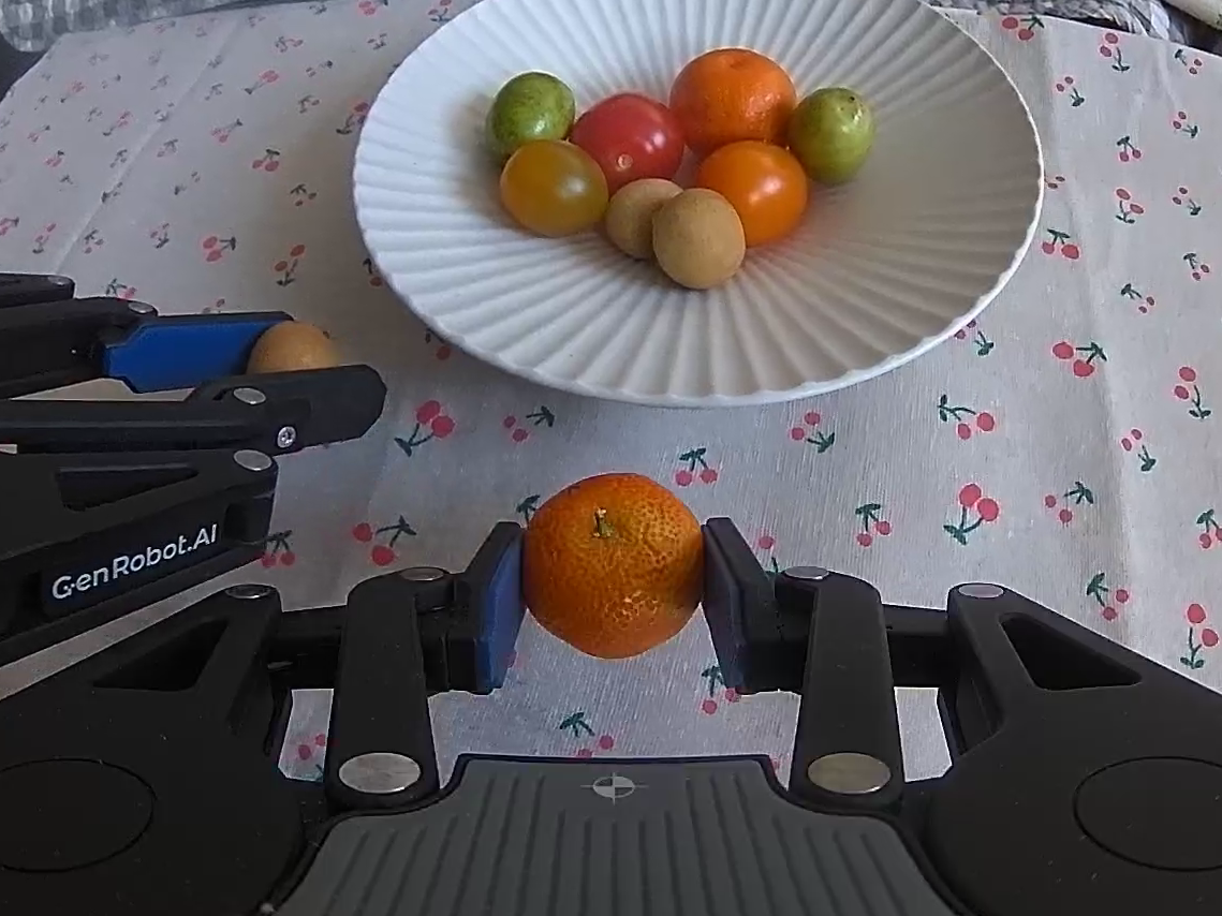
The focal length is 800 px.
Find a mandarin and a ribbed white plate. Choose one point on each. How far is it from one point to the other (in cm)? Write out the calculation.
Mandarin: pixel (613, 564), depth ~ 12.5 cm
Ribbed white plate: pixel (828, 357), depth ~ 18.6 cm
Offset in the image plane ~ 6.0 cm
Depth offset = 18.6 - 12.5 = 6.1 cm
Distance = sqrt(offset in the image plane**2 + depth offset**2) = sqrt(6.0**2 + 6.1**2) = 8.6 cm
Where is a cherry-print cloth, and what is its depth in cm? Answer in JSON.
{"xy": [1205, 357], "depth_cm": 21.3}
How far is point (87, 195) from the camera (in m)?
0.317
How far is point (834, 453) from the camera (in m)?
0.214
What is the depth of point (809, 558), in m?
0.195
